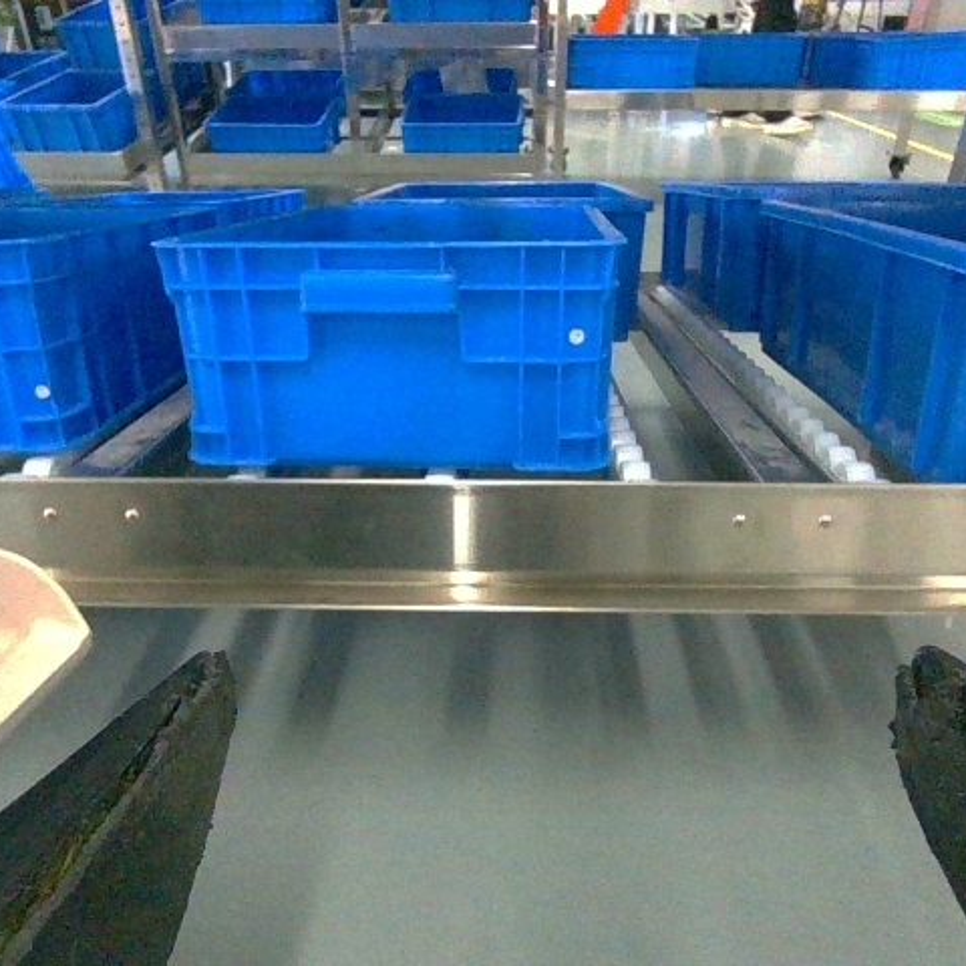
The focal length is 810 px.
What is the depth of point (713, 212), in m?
1.058
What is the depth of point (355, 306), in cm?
53.1
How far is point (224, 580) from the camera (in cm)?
57.0
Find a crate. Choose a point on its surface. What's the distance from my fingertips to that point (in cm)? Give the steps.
Where the fingertips would meet: pixel (551, 680), depth ~ 10.1 cm
Crate: pixel (381, 333), depth ~ 55.3 cm
Forward = object depth - fingertip depth = 55.3 - 10.1 = 45.2 cm
Right of the fingertips ~ -7.6 cm
Down from the fingertips ~ -13.5 cm
Distance = sqrt(forward**2 + right**2 + down**2) = sqrt(45.2**2 + (-7.6)**2 + (-13.5)**2) = 47.8 cm
